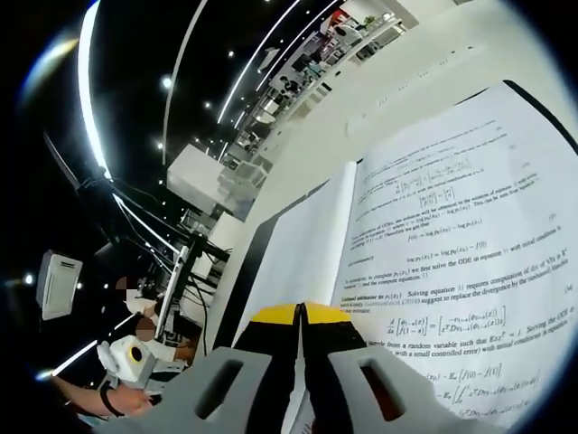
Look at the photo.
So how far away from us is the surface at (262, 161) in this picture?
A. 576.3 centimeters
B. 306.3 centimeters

B.

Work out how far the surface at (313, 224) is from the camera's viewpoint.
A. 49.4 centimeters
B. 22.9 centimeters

B.

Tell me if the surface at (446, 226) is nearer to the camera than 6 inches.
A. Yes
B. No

A.

